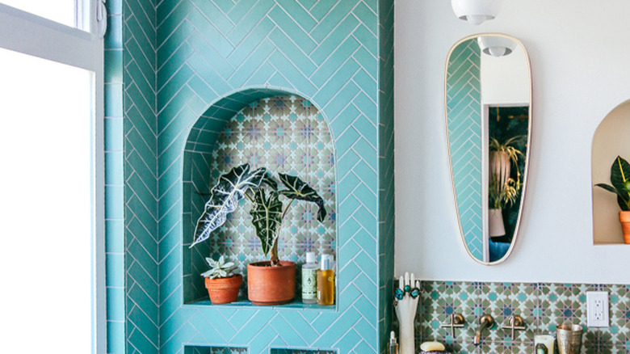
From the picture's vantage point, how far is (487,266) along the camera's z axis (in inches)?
89.3

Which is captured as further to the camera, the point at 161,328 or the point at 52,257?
the point at 161,328

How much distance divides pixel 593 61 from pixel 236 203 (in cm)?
140

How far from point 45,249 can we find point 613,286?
194 cm

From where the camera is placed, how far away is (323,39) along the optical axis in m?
2.16

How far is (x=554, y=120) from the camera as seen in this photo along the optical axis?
2.22 metres

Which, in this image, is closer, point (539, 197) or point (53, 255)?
point (53, 255)

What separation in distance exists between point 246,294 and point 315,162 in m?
0.60

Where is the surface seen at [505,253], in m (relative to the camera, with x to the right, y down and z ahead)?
(0.71, 0.28, 2.24)

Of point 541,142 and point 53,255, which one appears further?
point 541,142

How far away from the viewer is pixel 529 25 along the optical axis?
2.23 metres

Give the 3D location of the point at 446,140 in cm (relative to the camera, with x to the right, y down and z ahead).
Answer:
(50, -14, 230)

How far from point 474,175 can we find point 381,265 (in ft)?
1.62

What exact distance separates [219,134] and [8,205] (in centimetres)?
97

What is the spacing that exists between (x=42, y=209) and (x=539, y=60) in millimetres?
1779

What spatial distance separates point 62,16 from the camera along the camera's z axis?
6.21 ft

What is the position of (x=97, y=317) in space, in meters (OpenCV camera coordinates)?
(-0.72, 0.47, 2.01)

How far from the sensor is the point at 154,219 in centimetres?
226

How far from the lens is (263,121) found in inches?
96.1

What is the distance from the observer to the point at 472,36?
226 centimetres

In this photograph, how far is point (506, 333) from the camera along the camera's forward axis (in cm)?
225
